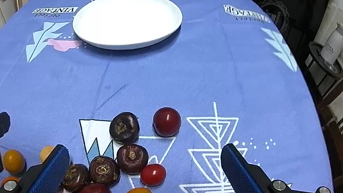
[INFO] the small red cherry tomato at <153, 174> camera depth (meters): 0.210
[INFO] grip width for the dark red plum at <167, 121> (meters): 0.039
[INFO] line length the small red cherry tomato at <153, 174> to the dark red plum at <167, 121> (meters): 0.072
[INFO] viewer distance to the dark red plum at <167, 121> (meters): 0.246
